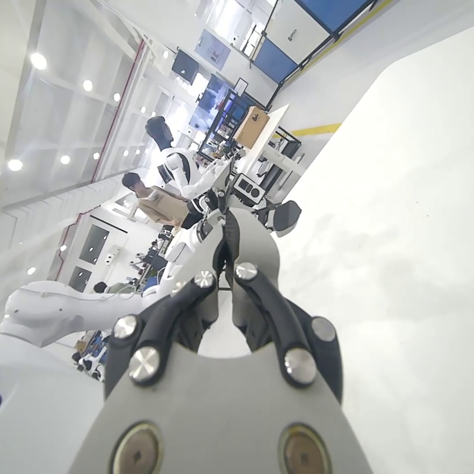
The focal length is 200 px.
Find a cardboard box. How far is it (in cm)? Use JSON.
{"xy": [255, 120], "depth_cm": 176.6}
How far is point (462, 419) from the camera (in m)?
0.160
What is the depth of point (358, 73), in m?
1.976
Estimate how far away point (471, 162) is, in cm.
24.0
